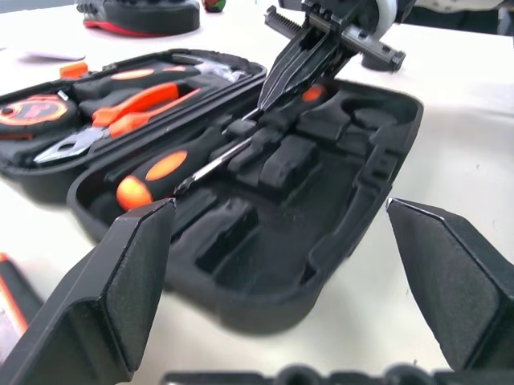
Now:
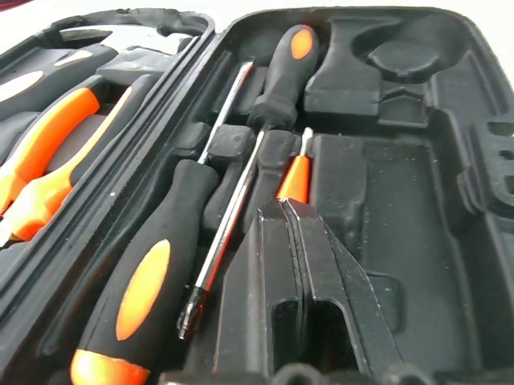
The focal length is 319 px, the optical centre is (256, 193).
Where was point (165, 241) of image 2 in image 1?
[185, 152]
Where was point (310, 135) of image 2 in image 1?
[288, 136]
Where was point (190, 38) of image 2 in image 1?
[246, 75]
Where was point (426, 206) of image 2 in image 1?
[340, 190]
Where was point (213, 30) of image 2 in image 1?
[263, 75]
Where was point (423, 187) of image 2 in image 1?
[345, 182]
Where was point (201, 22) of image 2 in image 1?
[258, 69]
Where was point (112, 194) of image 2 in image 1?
[167, 129]
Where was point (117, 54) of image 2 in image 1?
[200, 74]
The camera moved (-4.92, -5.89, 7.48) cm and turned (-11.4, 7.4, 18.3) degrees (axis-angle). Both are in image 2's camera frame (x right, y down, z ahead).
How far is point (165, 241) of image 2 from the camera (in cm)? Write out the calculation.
In image 1: (185, 152)
Lens distortion: small
Without the rotation = (185, 152) rotated by (11.4, -7.4, -18.3) degrees = (116, 117)
Shift in y = 117 - 241 = -124 px
Pixels from centre = 117 - 193 = -76 px
Depth = (focal length · move down - pixels from centre · move ahead) / shift = (319 · (-5.89) - (-76) · 7.48) / (-124) = (-1878.91 - (-568.48)) / (-124) = -1310.43 / (-124) = 10.6 cm
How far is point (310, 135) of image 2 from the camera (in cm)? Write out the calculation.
In image 1: (288, 136)
Lens distortion: small
Without the rotation = (288, 136) rotated by (11.4, -7.4, -18.3) degrees = (217, 67)
Shift in x = 217 - 310 = -93 px
Pixels from centre = 217 - 256 = -39 px
Depth = (focal length · move right - pixels from centre · move ahead) / shift = (319 · (-4.92) - (-39) · 7.48) / (-93) = (-1569.48 - (-291.72)) / (-93) = -1277.76 / (-93) = 13.7 cm
